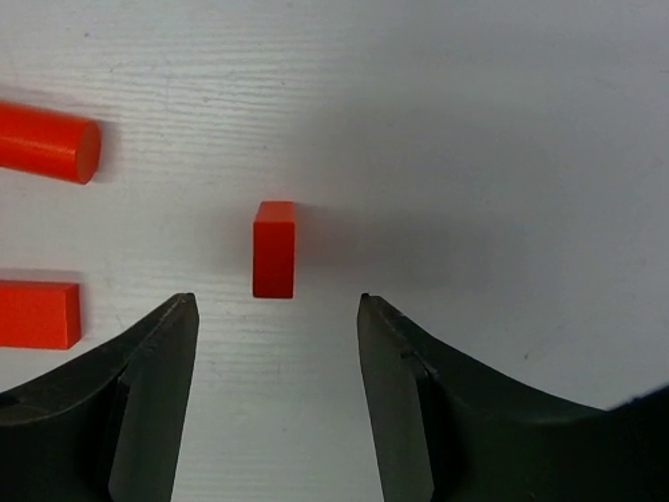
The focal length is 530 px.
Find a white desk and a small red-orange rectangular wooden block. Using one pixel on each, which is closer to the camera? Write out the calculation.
White desk: at (519, 75), depth ≈ 19.4 cm
Small red-orange rectangular wooden block: at (273, 251), depth ≈ 16.0 cm
Compare the depths: 16.0 < 19.4
Closer: small red-orange rectangular wooden block
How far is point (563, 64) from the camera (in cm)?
19.3
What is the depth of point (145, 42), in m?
0.197
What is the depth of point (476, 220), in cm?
20.5
